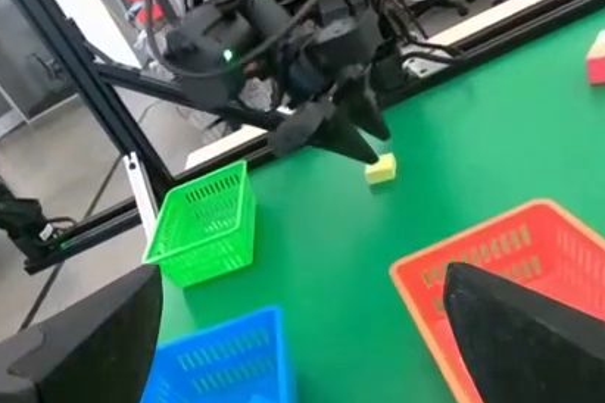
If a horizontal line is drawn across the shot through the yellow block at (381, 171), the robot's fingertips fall below it.
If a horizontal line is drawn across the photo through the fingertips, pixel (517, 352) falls below it.
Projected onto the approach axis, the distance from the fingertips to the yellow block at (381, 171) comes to 0.382 m.
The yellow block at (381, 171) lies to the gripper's right.
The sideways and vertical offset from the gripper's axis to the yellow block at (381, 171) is 0.123 m to the right and 0.093 m down.
